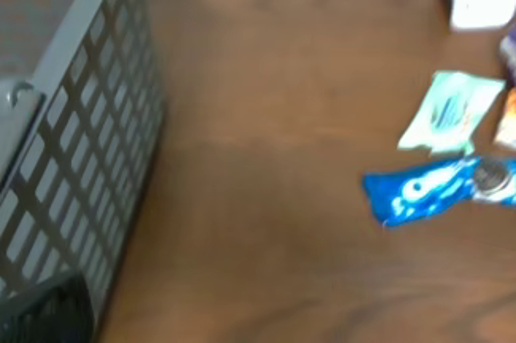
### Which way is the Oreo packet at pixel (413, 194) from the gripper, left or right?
right

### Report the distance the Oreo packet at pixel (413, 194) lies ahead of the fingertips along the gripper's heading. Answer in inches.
14.4

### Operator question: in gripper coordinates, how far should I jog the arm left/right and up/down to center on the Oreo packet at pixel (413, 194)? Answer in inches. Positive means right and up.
(3.2, -8.9)

